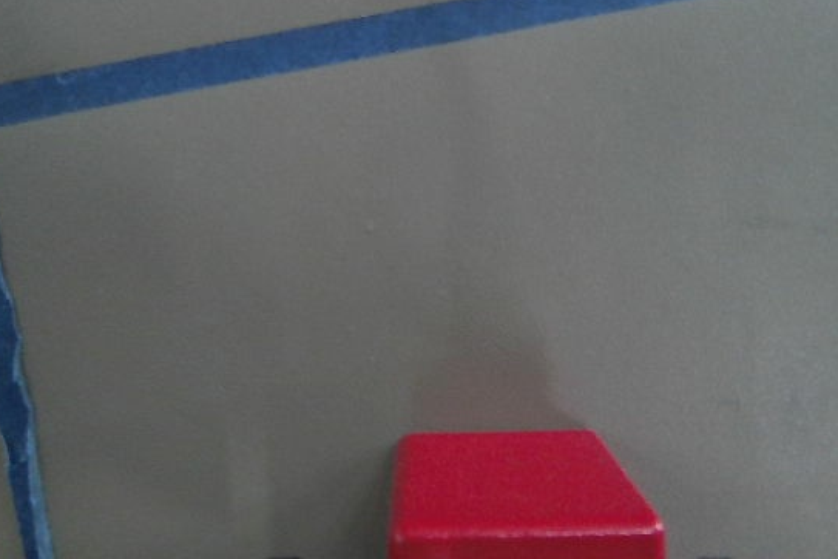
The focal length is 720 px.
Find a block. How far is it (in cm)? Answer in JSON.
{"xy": [476, 496], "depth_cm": 14.2}
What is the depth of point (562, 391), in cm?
17.9
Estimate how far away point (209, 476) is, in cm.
17.6
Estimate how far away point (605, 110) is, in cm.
17.9
